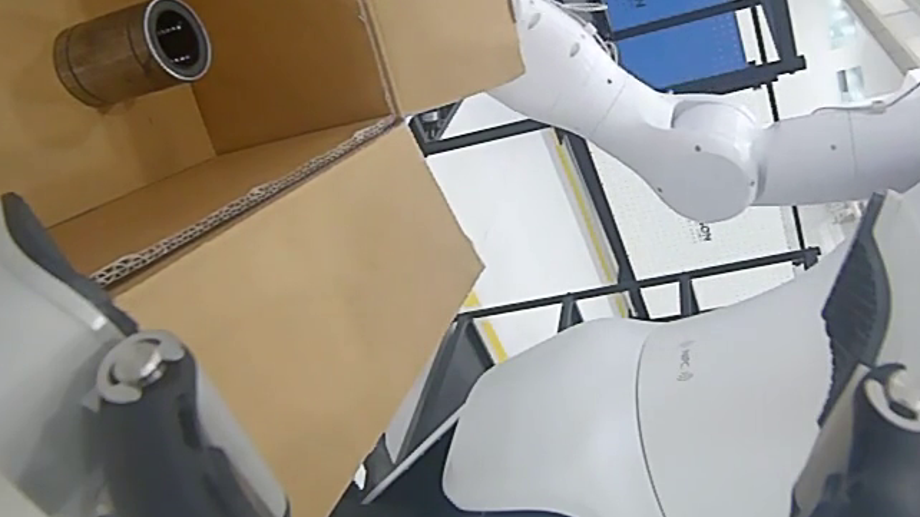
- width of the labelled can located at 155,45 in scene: 5 cm
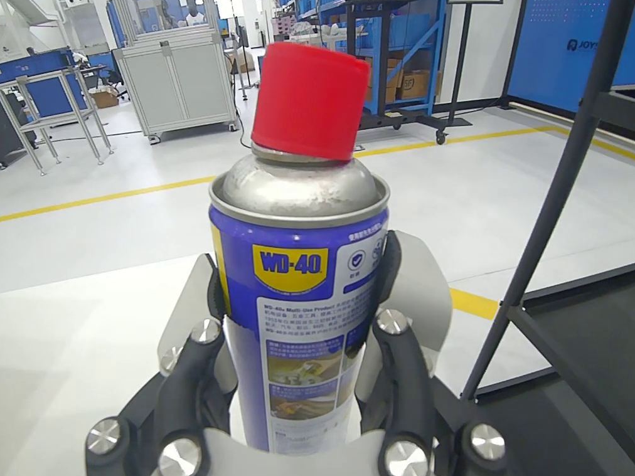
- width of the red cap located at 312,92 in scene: 3 cm
